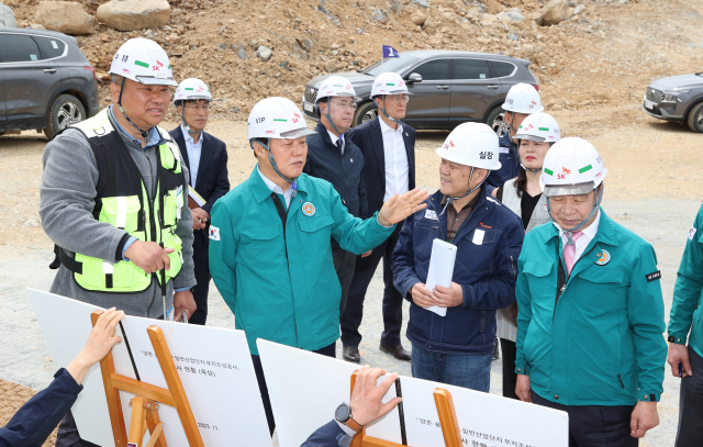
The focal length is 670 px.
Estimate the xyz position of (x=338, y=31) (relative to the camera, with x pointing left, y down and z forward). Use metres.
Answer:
(0.40, -6.10, 21.16)

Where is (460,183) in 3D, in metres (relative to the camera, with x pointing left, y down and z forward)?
(-0.62, -0.23, 3.79)

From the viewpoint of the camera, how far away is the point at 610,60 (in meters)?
24.6

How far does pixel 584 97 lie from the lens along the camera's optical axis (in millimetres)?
20984

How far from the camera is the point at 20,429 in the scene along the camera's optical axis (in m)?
2.57

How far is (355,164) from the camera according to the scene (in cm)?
561

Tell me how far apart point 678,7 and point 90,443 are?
32202 mm

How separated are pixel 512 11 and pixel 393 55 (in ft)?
60.3

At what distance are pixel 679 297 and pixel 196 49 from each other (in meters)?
17.0

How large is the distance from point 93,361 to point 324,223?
1.49 m

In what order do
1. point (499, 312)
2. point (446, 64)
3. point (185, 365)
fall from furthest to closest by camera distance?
point (446, 64) > point (499, 312) > point (185, 365)

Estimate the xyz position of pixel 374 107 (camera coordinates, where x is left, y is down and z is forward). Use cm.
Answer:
(-48, -249, 1427)

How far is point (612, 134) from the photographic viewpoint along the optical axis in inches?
643

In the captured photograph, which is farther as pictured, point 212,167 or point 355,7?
point 355,7

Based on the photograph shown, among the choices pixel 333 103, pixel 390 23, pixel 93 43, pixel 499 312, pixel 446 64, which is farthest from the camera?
pixel 390 23

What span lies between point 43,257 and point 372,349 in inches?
172

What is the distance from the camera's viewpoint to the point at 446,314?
3.79 meters

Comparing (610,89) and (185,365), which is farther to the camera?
(610,89)

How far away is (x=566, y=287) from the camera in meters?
3.18

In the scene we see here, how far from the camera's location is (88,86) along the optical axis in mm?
12992

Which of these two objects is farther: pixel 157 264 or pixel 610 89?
pixel 610 89

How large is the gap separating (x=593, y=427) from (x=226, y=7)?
759 inches

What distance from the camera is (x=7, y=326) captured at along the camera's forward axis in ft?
19.6
